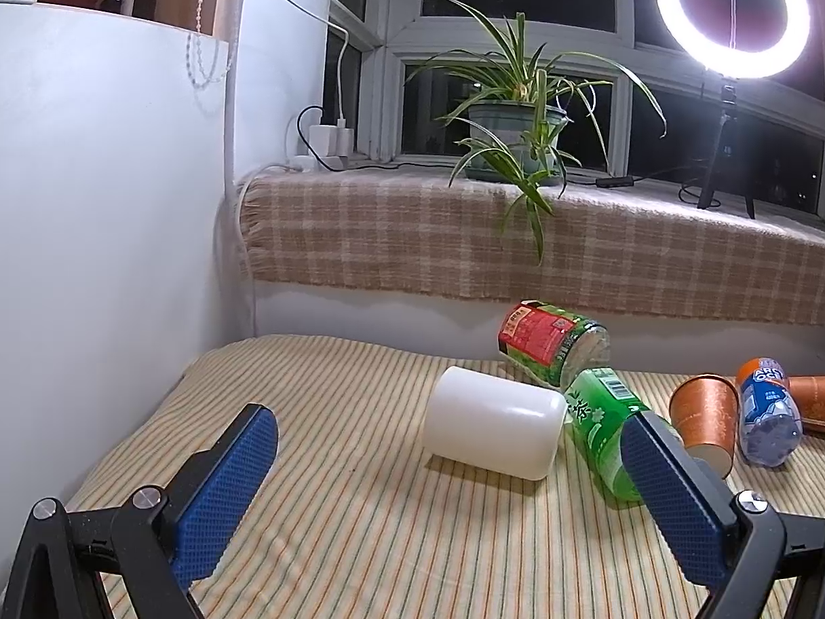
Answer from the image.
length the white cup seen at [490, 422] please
approximately 97 millimetres
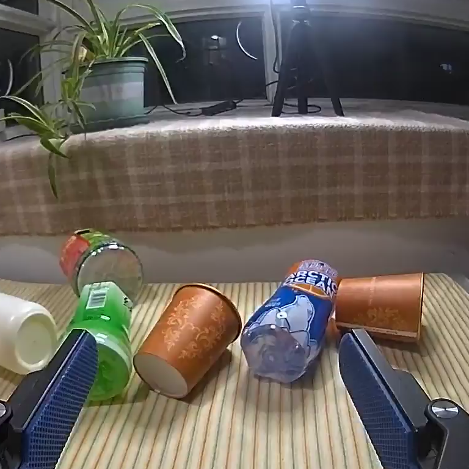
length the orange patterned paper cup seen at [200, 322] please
approximately 102 millimetres
